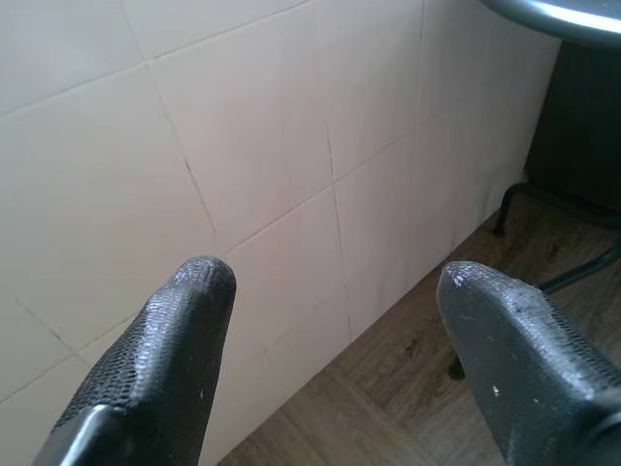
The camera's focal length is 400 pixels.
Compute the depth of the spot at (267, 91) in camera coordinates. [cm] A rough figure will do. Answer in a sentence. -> From the lens, the spot at (267, 91) is about 43 centimetres away.
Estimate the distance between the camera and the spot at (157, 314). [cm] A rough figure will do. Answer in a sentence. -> From where the picture was taken, the spot at (157, 314) is about 7 centimetres away.
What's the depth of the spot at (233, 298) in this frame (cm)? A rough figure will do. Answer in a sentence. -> The spot at (233, 298) is at a depth of 10 centimetres.
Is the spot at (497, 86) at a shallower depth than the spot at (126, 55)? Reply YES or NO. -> NO.
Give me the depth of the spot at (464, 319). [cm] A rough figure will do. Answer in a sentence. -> From the lens, the spot at (464, 319) is about 9 centimetres away.
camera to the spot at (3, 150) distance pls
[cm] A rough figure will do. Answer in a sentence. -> The camera's distance to the spot at (3, 150) comes out to 29 centimetres.
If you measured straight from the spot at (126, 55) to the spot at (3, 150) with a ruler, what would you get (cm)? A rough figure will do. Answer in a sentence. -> Measured point to point, the spot at (126, 55) and the spot at (3, 150) are 12 centimetres apart.
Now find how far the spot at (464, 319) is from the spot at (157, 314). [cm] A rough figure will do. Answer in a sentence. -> Measured point to point, the spot at (157, 314) and the spot at (464, 319) are 7 centimetres apart.
